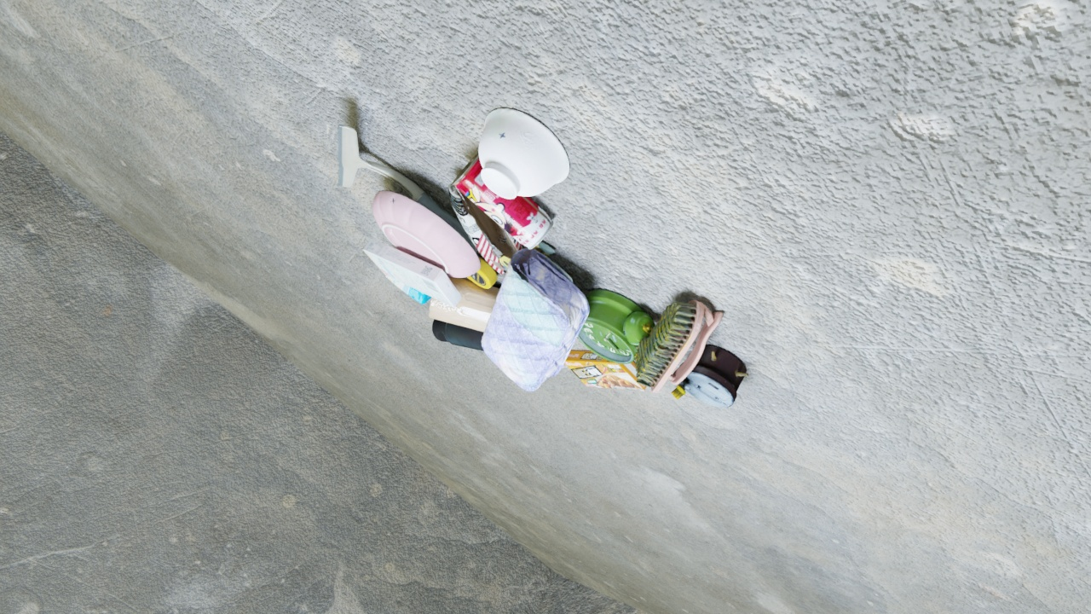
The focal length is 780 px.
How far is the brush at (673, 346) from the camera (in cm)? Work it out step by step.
Edges: (704, 303), (645, 386)
Physical span across the view ≈ 13.4 cm
Span in pixels = √((704 - 645)² + (386 - 303)²) = 102 px
Distance from the camera = focal length · physical span / span in pixels = 780 · 13.4 / 102 = 102.5 cm
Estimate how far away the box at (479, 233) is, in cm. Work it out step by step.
Edges: (449, 187), (509, 265)
Physical span across the view ≈ 13.9 cm
Span in pixels = √((509 - 449)² + (265 - 187)²) = 98 px
Distance from the camera = focal length · physical span / span in pixels = 780 · 13.9 / 98 = 110.6 cm
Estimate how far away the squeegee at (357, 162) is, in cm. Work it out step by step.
Edges: (338, 128), (467, 241)
Physical span across the view ≈ 25.6 cm
Span in pixels = √((467 - 338)² + (241 - 128)²) = 171 px
Distance from the camera = focal length · physical span / span in pixels = 780 · 25.6 / 171 = 116.8 cm
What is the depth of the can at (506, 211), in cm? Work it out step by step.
Edges: (464, 169), (543, 239)
Physical span across the view ≈ 13.7 cm
Span in pixels = √((543 - 464)² + (239 - 169)²) = 106 px
Distance from the camera = focal length · physical span / span in pixels = 780 · 13.7 / 106 = 100.8 cm
